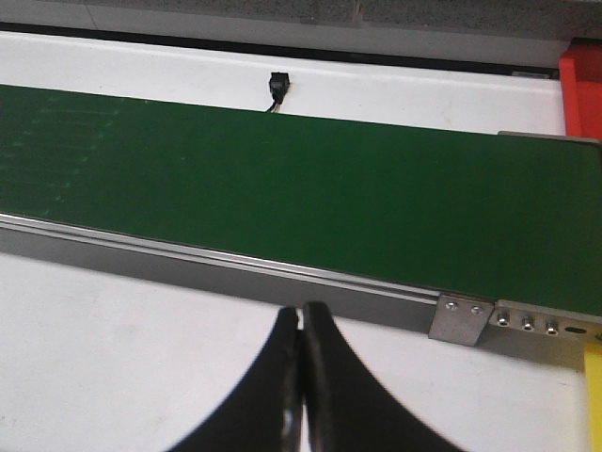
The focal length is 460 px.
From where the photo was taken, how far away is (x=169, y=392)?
0.344 m

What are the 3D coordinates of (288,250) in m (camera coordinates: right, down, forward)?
(-0.011, 0.024, 0.324)

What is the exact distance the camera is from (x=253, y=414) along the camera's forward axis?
0.070 m

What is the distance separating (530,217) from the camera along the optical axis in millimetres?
322

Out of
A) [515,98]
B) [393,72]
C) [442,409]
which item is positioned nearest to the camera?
[442,409]

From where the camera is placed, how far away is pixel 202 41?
60.3cm

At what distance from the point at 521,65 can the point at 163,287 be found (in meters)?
0.439

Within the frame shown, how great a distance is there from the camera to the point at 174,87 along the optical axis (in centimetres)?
55.8

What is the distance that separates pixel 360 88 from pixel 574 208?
0.275 metres

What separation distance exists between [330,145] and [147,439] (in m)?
0.258

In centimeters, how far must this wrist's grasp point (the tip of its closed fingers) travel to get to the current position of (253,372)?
3.6

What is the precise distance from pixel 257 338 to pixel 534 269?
0.205 metres

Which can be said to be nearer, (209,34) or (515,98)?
(515,98)

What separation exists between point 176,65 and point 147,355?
373 mm

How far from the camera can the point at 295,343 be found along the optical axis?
9.2 centimetres

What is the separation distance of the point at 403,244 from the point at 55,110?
343mm

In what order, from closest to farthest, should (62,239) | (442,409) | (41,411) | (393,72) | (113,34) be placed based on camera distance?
(442,409) < (41,411) < (62,239) < (393,72) < (113,34)

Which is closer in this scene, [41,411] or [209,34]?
[41,411]

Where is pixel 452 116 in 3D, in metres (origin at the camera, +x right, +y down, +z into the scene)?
(0.156, -0.105, 0.485)

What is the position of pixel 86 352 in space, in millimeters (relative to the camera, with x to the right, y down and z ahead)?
(-172, 108, 368)

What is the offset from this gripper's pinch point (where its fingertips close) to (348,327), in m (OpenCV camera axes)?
(0.034, 0.055, 0.244)

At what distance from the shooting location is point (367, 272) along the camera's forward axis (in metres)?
0.308

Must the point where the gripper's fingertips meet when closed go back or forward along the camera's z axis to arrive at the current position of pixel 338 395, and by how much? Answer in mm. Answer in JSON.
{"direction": "back", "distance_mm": 43}

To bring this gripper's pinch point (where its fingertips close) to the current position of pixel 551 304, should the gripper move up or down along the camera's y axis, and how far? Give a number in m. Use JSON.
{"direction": "down", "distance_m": 0.022}

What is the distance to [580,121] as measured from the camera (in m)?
0.464

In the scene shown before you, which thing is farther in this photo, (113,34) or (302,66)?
(113,34)

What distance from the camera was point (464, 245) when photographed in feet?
1.029
